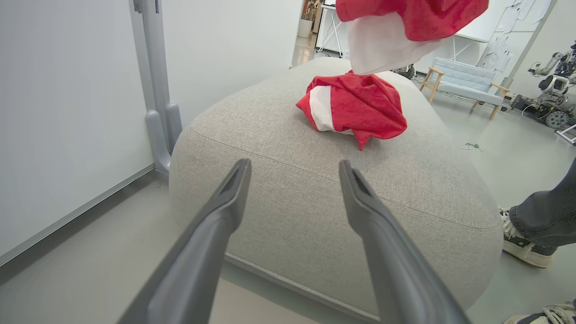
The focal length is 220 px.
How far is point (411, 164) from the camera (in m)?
0.330
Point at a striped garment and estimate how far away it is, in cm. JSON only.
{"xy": [359, 106], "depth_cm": 32.2}
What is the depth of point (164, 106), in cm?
60.1
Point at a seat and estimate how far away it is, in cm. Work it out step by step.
Pixel: (292, 202)
Edges: (195, 118), (502, 248)
Apparent span = √((502 − 195)² + (248 − 118)²) = 333 px
Real span ≈ 50.3 cm
Depth = focal length × real span / apparent span = 220 × 50.3 / 333 = 33.2 cm
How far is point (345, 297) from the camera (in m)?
0.352
